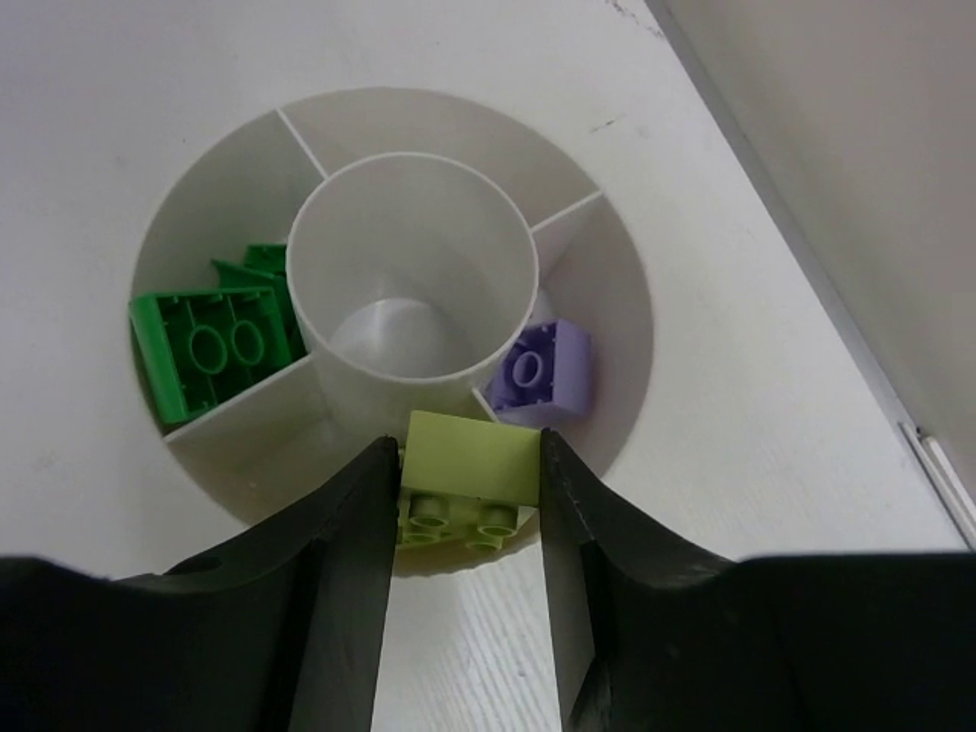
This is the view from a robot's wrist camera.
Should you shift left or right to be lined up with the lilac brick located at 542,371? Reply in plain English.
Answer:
right
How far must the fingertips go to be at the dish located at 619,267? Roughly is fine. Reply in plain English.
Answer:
It measures 9 cm.
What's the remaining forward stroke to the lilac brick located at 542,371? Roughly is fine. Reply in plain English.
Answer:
Roughly 5 cm ahead of the tips.
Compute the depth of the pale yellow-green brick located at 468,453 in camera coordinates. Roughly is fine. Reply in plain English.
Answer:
Estimated at 14 cm.
